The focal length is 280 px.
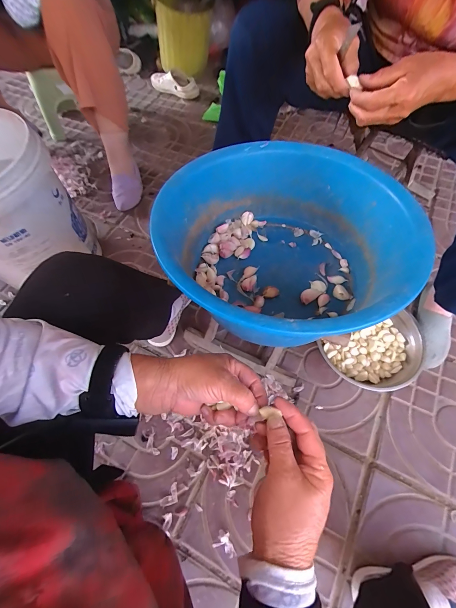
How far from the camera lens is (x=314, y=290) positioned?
44.2 centimetres

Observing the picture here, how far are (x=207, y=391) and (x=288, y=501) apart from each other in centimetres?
11.0

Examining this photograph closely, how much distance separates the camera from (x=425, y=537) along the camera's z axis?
538mm

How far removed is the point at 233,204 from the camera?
495 millimetres

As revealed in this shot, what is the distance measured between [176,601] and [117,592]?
0.132 m

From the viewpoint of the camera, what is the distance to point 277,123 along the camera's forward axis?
1104 millimetres

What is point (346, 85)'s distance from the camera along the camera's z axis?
41.2 centimetres

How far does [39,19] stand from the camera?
1.783ft

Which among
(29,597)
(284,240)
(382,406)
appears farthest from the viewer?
(382,406)

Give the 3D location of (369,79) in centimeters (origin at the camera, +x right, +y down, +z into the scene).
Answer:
(20.6, -32.6, 40.1)

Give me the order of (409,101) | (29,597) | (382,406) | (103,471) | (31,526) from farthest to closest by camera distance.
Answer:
(382,406) > (409,101) > (103,471) > (31,526) > (29,597)

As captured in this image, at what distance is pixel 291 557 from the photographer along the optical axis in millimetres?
206

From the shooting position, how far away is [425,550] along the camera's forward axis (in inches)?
20.73

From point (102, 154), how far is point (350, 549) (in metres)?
1.319

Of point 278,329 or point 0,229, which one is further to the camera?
point 0,229

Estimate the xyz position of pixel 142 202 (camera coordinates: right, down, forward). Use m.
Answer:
(-0.284, -0.338, 0.917)

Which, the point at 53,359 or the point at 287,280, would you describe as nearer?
the point at 53,359

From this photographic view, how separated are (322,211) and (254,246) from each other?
5.28 inches

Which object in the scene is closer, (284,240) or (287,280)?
(287,280)

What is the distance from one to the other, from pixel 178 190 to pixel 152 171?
0.680 m

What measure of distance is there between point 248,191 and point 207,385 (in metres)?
0.357

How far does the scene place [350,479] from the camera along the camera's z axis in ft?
1.926

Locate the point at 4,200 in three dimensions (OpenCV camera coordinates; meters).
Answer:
(-0.411, -0.190, 0.507)
